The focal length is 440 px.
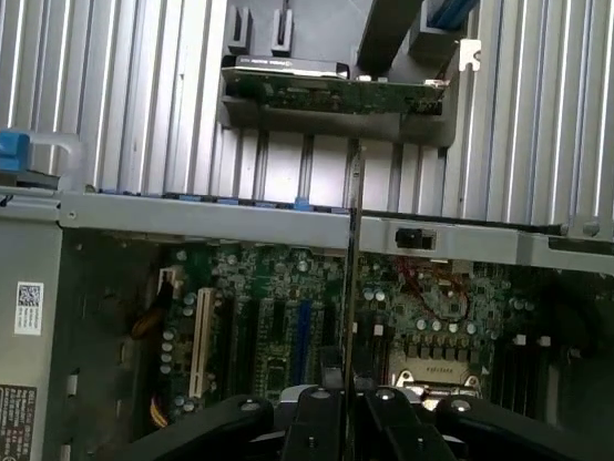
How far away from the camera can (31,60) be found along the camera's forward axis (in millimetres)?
379

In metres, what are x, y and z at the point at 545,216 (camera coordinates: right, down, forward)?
(0.209, -0.012, 0.379)

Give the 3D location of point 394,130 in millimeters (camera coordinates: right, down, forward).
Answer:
(76, -87, 380)

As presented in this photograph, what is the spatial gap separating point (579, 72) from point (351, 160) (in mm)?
220

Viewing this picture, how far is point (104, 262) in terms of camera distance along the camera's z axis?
259 mm

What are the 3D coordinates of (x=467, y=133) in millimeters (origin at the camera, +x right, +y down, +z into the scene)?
(141, -85, 383)

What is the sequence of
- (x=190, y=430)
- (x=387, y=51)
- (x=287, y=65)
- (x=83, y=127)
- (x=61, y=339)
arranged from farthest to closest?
(x=83, y=127)
(x=387, y=51)
(x=287, y=65)
(x=61, y=339)
(x=190, y=430)

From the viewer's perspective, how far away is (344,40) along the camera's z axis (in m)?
0.376

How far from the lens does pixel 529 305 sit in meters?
0.354

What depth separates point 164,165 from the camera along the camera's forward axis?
0.378 metres

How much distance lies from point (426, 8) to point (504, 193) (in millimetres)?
167

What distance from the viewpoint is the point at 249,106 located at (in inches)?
13.66

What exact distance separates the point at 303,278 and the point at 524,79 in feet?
0.868

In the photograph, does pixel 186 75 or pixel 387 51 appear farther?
pixel 186 75

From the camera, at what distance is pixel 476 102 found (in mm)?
384

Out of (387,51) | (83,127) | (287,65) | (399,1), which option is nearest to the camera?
(399,1)

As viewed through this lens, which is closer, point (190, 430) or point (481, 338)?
point (190, 430)

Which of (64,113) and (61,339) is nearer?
(61,339)

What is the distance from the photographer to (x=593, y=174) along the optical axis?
0.382 meters

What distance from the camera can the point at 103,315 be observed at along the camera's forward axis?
0.265 m

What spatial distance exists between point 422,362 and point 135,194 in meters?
0.285

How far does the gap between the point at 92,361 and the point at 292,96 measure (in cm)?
22.9

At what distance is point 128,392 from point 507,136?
0.373 metres
